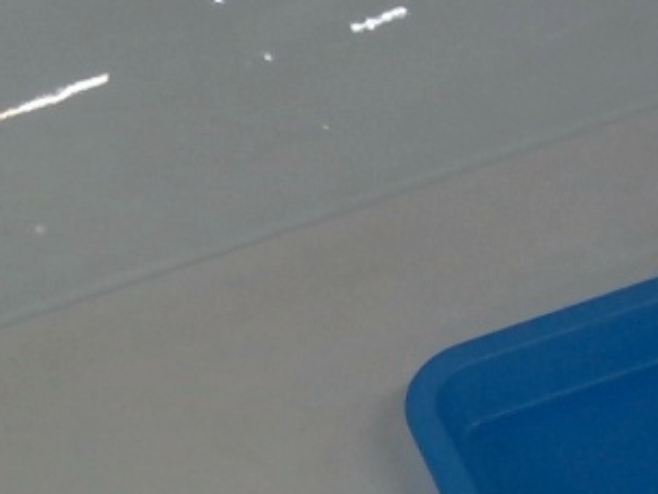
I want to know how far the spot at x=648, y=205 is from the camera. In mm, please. The spot at x=648, y=205 lies at roughly 493 mm from the camera.
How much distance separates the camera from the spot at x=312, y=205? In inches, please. Along the camera's viewing axis, the spot at x=312, y=205 is 21.3 in out.
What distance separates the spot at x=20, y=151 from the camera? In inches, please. Seen from the camera, the spot at x=20, y=151 lies at a depth of 19.8 in.
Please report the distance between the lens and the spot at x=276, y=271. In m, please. The spot at x=276, y=271 sits 0.507 m from the camera.
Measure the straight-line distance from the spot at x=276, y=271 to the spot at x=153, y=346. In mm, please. In the real scene, the spot at x=276, y=271 and the spot at x=153, y=346 are separated by 84 mm, point to point.
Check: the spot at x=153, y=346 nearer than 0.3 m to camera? No
